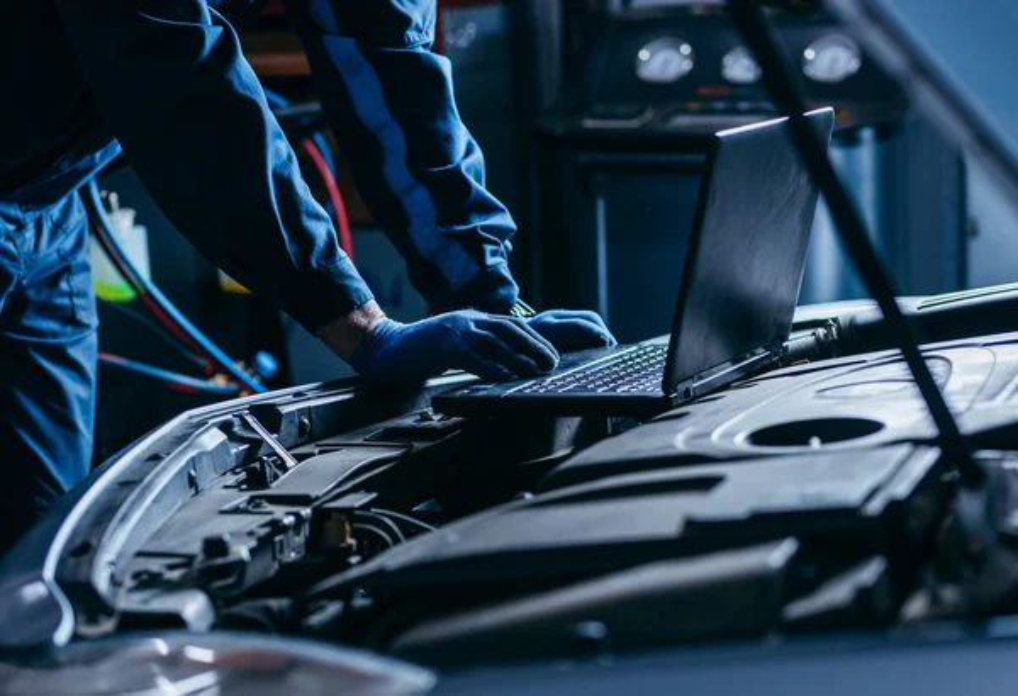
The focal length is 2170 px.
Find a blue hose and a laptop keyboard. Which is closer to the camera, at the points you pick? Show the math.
Blue hose: at (163, 299), depth: about 313.7 cm
Laptop keyboard: at (609, 376), depth: about 197.4 cm
Depths: 197.4 < 313.7
Closer: laptop keyboard
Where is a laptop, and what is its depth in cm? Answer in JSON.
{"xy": [708, 303], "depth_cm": 185.1}
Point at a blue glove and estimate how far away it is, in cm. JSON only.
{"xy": [453, 348], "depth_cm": 201.7}
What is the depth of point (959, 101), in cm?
149.6
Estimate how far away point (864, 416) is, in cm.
174.2
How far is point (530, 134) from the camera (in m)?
3.55
